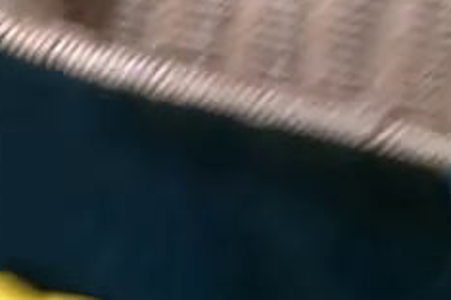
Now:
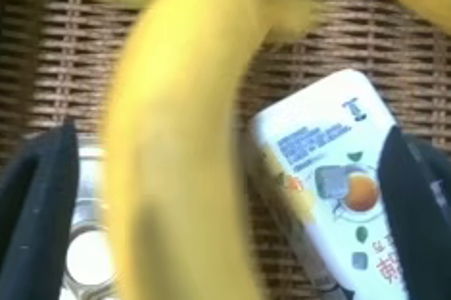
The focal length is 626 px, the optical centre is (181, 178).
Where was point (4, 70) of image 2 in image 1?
out of view
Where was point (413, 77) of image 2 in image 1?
out of view
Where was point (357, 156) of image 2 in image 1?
out of view
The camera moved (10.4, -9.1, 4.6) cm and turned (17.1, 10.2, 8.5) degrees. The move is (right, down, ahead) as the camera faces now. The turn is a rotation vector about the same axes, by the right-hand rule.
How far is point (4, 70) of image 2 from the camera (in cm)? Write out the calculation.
Same point in image 1: out of view, so can't triangulate
Depth by eye: about 23.4 cm
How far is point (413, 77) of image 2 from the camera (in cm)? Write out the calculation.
Same point in image 1: out of view, so can't triangulate
Depth by eye: about 24.0 cm
